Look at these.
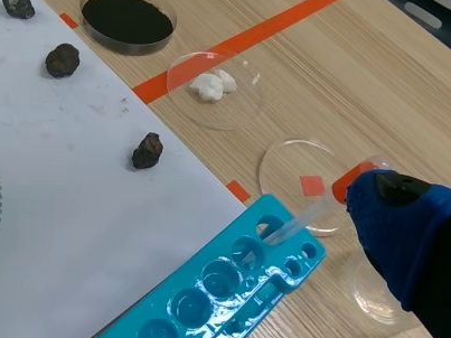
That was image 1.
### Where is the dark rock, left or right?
left

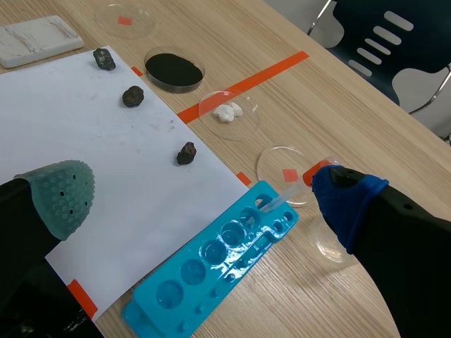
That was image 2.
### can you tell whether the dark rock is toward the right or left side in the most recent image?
left

